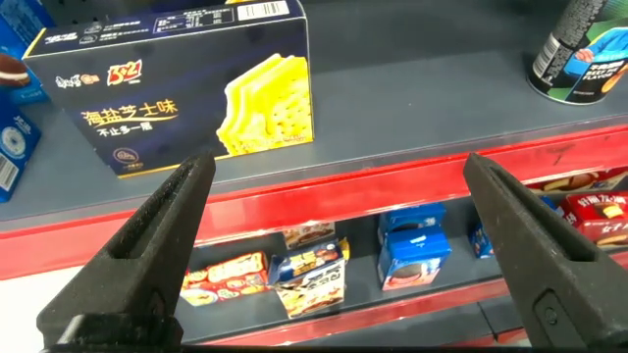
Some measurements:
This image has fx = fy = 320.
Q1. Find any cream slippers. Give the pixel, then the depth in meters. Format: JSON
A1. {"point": null, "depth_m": null}

